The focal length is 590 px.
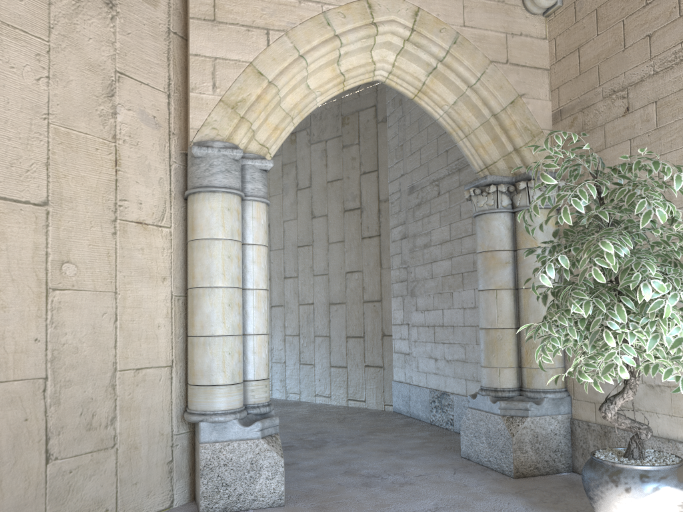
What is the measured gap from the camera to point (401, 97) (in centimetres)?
568

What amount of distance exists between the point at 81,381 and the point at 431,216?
3358 mm

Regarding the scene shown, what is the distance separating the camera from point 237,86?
297cm

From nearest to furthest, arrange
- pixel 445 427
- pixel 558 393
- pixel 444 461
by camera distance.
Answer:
pixel 558 393 < pixel 444 461 < pixel 445 427

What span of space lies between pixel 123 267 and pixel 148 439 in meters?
0.80

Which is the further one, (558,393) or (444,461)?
(444,461)

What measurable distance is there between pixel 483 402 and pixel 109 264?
2242mm

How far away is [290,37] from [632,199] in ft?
6.28

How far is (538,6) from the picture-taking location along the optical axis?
3.48 meters

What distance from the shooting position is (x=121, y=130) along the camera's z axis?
106 inches

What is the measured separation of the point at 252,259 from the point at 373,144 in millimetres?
3456

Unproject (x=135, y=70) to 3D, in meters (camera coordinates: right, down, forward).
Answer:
(-0.97, -1.01, 2.78)

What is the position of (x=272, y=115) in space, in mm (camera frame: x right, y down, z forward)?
(-371, -906, 3175)

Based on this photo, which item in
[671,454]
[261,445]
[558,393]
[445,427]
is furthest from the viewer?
[445,427]

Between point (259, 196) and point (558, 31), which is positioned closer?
point (259, 196)

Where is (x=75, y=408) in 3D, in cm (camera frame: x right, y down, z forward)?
(-109, 51, 242)

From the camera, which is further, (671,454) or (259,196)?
(259,196)

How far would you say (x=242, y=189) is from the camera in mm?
3048

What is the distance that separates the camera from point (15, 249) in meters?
2.23

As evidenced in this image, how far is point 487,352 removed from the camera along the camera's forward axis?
3.53 metres

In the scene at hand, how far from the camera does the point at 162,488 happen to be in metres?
2.79

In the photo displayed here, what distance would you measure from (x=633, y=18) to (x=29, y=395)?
327 cm

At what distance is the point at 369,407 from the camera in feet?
19.8
